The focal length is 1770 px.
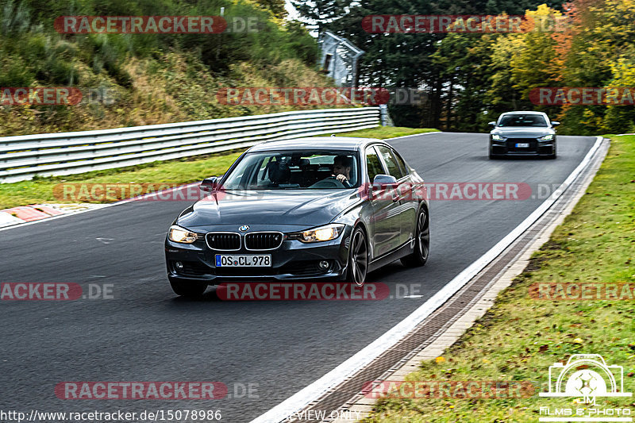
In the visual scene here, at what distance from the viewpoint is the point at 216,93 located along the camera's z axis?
236ft

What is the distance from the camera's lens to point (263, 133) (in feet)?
199

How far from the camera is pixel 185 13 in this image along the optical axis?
7912 centimetres

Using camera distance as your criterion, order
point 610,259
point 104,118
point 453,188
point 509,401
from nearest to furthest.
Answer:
point 509,401
point 610,259
point 453,188
point 104,118

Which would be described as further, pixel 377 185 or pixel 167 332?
pixel 377 185

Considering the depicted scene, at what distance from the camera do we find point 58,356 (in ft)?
43.3

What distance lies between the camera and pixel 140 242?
2547 centimetres

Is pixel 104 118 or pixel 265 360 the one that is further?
pixel 104 118

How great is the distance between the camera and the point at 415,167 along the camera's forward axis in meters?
49.4

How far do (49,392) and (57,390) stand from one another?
0.08 metres

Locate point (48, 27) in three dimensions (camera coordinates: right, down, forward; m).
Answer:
(-9.29, -6.35, 60.94)

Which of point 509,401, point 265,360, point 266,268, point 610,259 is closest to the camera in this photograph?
point 509,401

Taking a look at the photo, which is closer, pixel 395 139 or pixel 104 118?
pixel 104 118

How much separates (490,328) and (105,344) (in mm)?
3166

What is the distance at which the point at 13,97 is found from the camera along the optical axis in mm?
49250

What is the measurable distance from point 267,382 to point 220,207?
20.1ft

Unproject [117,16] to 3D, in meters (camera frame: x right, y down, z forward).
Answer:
(-7.97, -7.79, 70.56)

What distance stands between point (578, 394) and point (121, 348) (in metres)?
4.48

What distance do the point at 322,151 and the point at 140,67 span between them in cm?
4636

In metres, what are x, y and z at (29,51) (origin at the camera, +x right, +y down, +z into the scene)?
(-8.92, -4.95, 54.81)

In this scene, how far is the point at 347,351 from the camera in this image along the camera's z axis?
1355 centimetres

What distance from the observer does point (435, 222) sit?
29.3m

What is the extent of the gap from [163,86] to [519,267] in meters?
46.3
